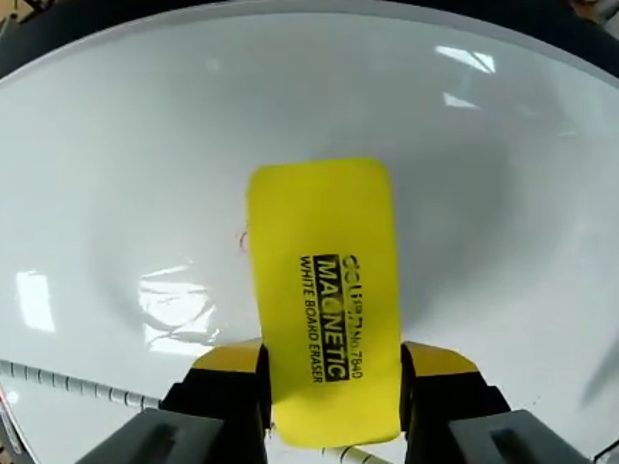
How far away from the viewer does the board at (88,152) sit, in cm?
About 16.1 centimetres
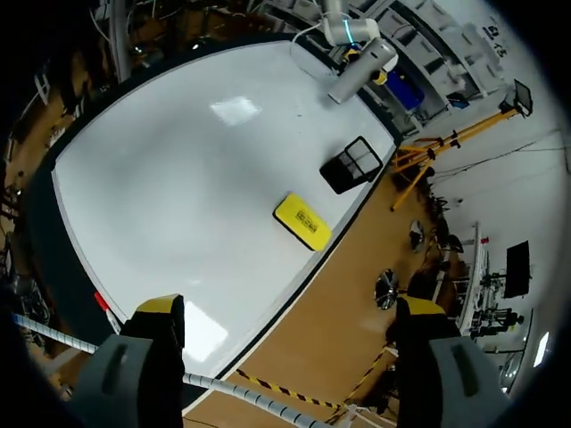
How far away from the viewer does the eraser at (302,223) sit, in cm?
About 32.7 centimetres
